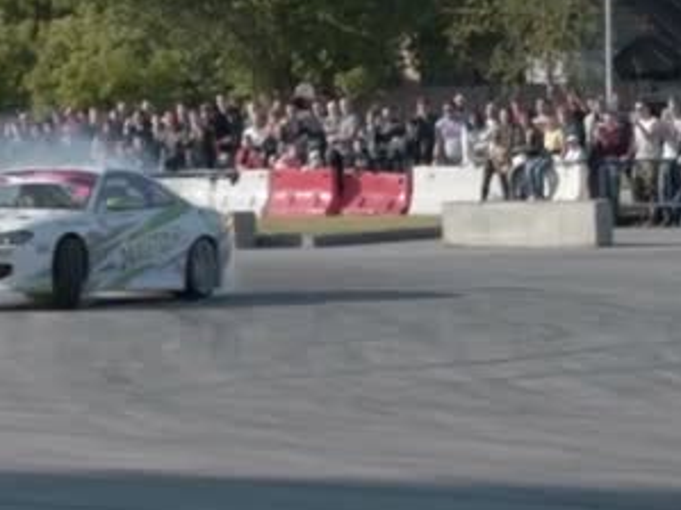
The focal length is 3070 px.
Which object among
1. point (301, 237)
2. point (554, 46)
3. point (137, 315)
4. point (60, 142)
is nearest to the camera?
point (137, 315)

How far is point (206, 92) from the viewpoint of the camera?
216 ft

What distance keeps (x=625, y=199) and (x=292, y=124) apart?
6.73 metres

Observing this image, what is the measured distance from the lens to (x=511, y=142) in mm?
42558

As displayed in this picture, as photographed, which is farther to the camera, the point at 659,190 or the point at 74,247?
the point at 659,190

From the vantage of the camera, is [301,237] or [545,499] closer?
[545,499]

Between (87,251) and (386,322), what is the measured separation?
3028 mm

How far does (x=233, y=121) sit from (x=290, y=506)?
35.9 m

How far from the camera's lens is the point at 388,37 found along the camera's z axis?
64746mm

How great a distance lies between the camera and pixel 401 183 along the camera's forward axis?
45617 millimetres

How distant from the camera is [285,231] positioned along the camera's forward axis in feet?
136

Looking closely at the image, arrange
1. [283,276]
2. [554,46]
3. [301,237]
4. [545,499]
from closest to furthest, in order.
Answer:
[545,499], [283,276], [301,237], [554,46]

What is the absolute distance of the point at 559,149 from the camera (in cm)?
4214

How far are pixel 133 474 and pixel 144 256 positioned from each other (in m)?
11.9

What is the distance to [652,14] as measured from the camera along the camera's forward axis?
73.7m

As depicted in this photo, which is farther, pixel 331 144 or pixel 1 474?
pixel 331 144

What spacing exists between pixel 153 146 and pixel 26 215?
2143cm

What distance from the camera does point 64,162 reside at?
46463 millimetres

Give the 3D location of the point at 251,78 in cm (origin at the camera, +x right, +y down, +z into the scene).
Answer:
(-184, -365, 6346)

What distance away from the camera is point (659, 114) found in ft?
144

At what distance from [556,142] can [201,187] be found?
20.4ft

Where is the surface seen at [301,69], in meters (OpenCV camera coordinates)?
(-0.81, -3.87, 64.03)

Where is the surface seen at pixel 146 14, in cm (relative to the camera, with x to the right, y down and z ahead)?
(-396, -491, 6281)
